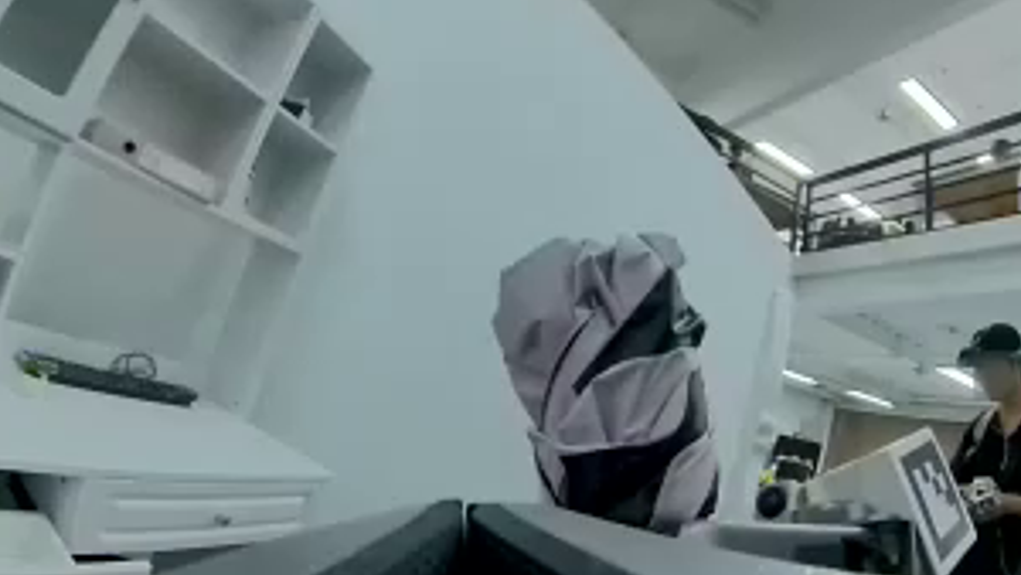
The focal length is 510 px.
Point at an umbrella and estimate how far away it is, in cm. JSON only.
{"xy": [614, 386], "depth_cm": 17.6}
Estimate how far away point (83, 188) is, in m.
1.187
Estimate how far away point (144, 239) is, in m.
1.324
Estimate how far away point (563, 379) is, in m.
0.188
